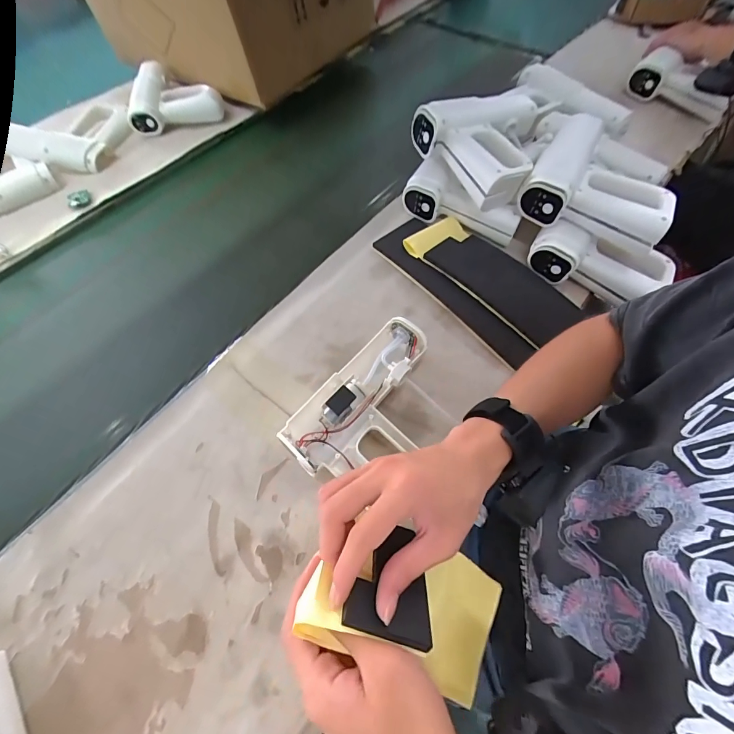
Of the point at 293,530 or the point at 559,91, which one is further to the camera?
the point at 559,91

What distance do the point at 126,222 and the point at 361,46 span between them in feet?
2.186

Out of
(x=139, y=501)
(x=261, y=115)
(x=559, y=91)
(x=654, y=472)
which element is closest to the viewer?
(x=654, y=472)

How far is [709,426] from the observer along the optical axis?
24.0 centimetres

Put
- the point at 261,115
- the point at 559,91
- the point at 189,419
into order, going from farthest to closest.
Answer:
1. the point at 261,115
2. the point at 559,91
3. the point at 189,419

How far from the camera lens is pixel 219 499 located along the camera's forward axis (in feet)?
1.368

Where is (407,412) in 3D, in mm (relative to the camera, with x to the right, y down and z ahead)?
(49, 56, 462)

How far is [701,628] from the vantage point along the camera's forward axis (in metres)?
0.213

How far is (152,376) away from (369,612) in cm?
54.9

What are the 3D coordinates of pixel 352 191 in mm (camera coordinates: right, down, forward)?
(-36, -433, 930)

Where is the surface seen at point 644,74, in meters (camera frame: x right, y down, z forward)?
(0.542, -0.571, 0.736)

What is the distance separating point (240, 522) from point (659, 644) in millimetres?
362

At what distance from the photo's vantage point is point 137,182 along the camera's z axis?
68.2 centimetres

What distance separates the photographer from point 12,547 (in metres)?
0.390

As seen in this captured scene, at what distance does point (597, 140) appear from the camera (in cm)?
60.0

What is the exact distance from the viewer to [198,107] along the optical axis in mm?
735

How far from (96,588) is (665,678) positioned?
1.563 feet

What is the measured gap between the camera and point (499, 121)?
0.580m

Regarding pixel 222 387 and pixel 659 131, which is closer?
pixel 222 387

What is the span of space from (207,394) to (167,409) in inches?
2.03

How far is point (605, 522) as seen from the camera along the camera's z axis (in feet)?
1.026

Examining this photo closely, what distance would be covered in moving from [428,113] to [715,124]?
2.024ft

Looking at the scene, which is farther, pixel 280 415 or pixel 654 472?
pixel 280 415
